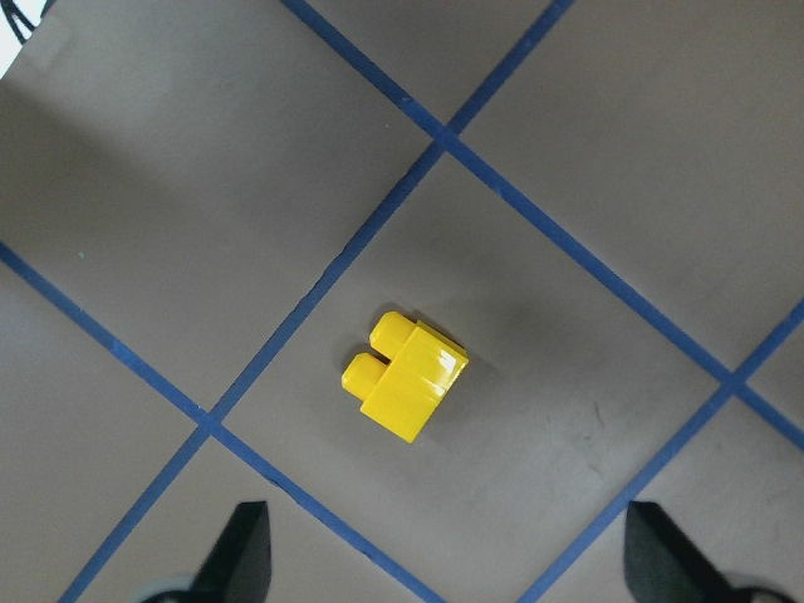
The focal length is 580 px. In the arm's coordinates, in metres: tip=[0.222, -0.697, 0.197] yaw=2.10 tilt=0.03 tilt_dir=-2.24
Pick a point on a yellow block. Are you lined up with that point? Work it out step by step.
Yellow block: at (400, 392)
Spot straight below the gripper: (432, 375)
Gap right in the image: about -0.019 m
Gap up in the image: about -0.011 m
Image right, in the arm's axes = (cos(yaw), sin(yaw)) = (cos(2.10), sin(2.10)) = (-0.505, 0.863)
Image up, in the arm's axes = (-sin(yaw), cos(yaw)) = (-0.863, -0.505)
Move = gap right * image right + gap up * image up = -0.019 * (-0.505, 0.863) + (-0.011) * (-0.863, -0.505) = (0.019, -0.011) m
New position = tip + move = (0.222, -0.697) + (0.019, -0.011) = (0.241, -0.708) m
Distance to move = sqrt(0.019^2 + (-0.011)^2) = 0.022 m
Lined up (within 0.02 m)? 0.022 >= 0.02, so no
